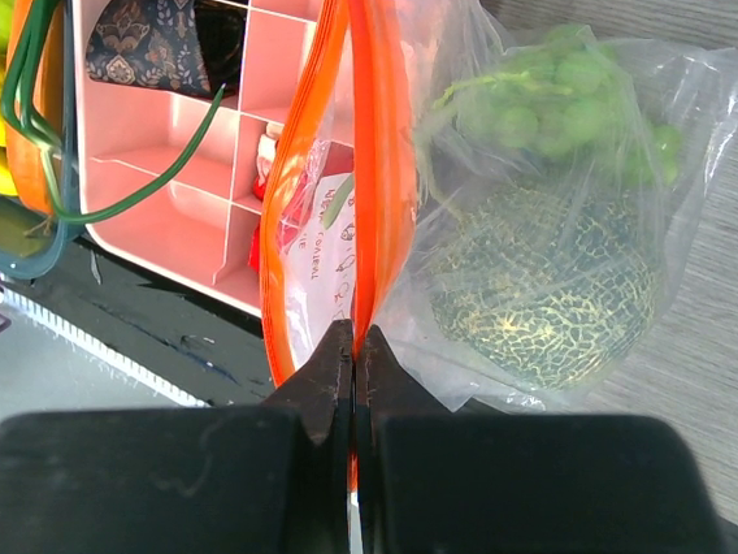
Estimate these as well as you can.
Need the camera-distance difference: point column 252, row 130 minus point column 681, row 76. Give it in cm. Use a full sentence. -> The extra depth of point column 252, row 130 over point column 681, row 76 is 5.5 cm.
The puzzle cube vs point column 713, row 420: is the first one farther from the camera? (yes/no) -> I don't see a puzzle cube.
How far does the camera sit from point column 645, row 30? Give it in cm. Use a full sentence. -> The distance from the camera to point column 645, row 30 is 27.4 cm.
